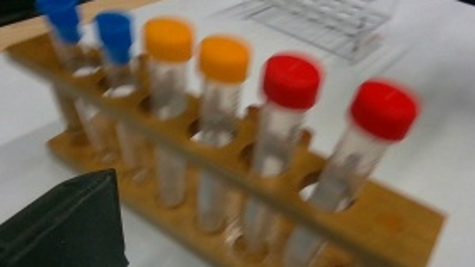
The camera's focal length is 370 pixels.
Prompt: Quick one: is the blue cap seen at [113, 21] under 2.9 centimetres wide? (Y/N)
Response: Y

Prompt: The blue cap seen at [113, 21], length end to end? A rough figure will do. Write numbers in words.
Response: two centimetres

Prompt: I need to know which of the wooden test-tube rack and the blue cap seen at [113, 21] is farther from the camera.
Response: the blue cap

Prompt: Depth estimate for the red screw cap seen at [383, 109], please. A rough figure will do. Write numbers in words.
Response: eleven centimetres

